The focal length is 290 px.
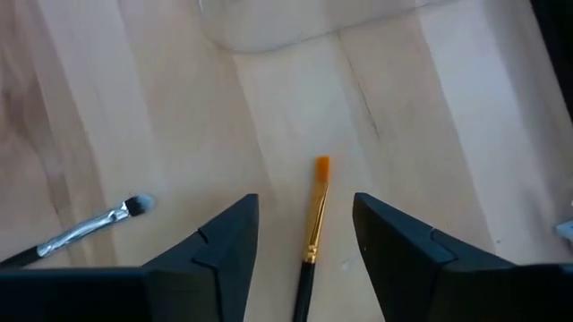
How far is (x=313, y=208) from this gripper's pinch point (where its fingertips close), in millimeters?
23

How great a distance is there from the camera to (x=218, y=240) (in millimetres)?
69

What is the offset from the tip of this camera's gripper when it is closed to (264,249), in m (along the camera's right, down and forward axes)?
(-0.019, 0.023, 0.022)

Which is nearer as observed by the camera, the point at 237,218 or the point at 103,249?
the point at 237,218

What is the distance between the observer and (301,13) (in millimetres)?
137

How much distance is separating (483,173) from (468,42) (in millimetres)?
63

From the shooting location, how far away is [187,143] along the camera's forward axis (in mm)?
133

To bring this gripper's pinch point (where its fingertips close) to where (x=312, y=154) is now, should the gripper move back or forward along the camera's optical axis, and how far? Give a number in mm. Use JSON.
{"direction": "forward", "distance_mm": 25}

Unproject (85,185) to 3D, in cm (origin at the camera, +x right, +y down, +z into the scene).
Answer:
(-9.1, 1.3, 13.2)

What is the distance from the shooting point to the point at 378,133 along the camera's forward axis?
13.5 cm

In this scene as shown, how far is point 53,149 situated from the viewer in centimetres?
13.2

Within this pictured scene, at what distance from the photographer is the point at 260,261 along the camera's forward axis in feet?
0.430

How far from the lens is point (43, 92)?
0.134 meters

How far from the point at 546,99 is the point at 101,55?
0.211m

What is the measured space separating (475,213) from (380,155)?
0.052 meters

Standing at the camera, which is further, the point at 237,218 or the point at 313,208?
the point at 313,208

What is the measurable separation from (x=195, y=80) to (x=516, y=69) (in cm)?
15.2

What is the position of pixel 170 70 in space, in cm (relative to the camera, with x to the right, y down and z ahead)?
(-5.3, -4.1, 13.5)

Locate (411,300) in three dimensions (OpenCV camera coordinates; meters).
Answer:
(0.030, 0.034, 0.069)

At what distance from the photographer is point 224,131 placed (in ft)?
0.440

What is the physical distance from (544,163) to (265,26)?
0.480ft

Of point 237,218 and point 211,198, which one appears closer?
point 237,218

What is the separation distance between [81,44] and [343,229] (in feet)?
0.493

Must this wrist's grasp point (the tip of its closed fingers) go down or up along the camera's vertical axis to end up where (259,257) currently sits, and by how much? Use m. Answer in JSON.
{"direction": "down", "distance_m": 0.026}

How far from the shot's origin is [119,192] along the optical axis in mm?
131
